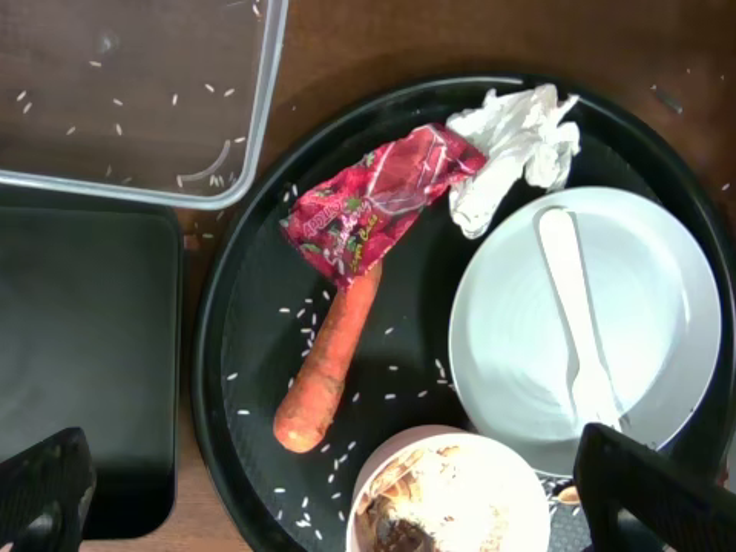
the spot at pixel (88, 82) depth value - 28 cm
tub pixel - (62, 92)
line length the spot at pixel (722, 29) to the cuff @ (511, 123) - not visible
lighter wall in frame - false
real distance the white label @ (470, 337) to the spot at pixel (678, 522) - not visible
